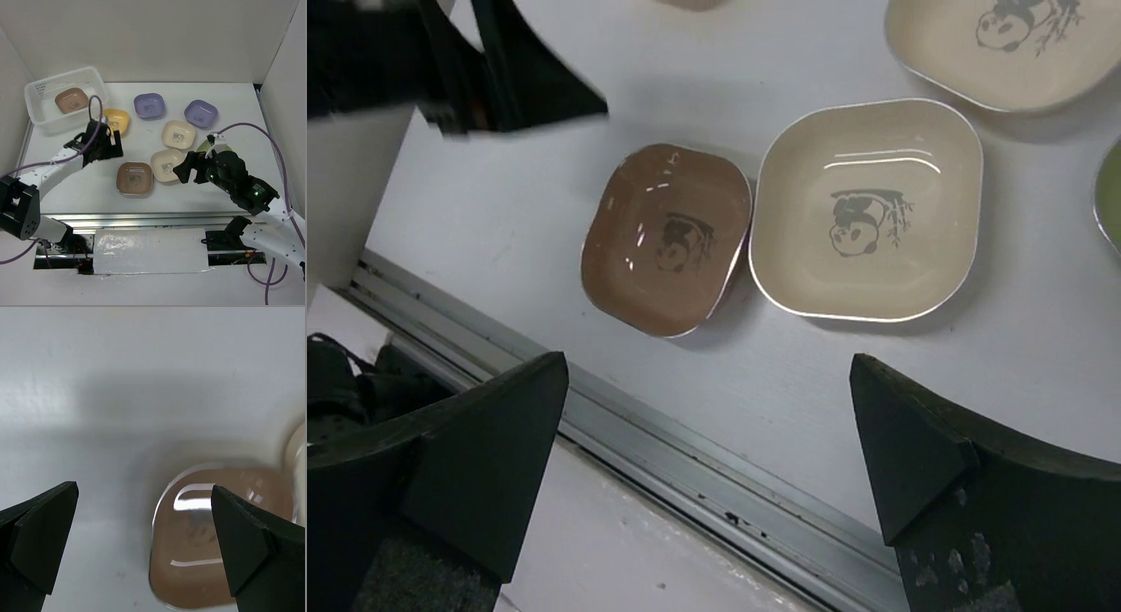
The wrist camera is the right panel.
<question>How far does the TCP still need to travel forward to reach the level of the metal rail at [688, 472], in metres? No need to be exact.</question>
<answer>0.07 metres</answer>
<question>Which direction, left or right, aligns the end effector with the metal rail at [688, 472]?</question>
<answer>Left</answer>
